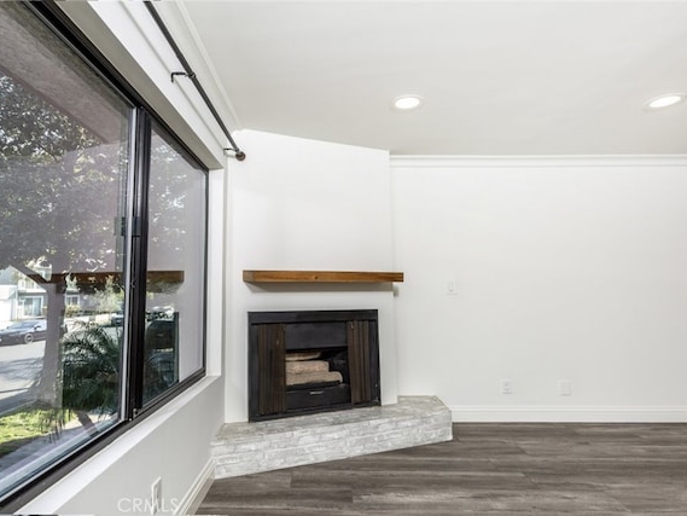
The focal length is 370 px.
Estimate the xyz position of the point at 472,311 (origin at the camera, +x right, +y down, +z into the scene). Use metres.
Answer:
(1.15, 0.47, 3.27)

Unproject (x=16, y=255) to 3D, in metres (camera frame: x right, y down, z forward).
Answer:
(-0.90, -0.01, 1.04)

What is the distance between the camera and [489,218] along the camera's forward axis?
3.35 metres

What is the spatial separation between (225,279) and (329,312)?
2.56 ft

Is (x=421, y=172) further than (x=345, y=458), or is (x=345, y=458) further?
(x=421, y=172)

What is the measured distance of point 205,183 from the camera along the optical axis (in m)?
2.56

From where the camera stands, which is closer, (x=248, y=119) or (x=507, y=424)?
(x=248, y=119)

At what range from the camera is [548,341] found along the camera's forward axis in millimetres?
3238

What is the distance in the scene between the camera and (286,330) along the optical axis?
8.75 ft

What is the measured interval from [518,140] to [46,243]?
3094mm

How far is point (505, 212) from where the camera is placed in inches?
132

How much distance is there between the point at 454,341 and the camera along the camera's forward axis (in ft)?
10.7

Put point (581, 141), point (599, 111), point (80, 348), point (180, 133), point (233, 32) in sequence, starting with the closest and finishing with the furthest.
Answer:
point (80, 348) < point (233, 32) < point (180, 133) < point (599, 111) < point (581, 141)

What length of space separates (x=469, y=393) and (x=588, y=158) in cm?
237

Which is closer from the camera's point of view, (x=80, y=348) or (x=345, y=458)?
(x=80, y=348)

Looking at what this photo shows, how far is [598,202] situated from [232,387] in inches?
137

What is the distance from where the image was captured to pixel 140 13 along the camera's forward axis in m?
1.37

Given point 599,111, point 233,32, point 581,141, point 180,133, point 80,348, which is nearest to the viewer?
point 80,348

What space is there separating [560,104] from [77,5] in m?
2.54

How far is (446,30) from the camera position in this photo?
168cm

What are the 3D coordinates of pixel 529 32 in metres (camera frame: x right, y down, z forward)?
(0.86, -1.04, 1.68)

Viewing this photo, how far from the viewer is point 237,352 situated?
2615 mm

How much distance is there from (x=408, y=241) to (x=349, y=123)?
1.20 metres
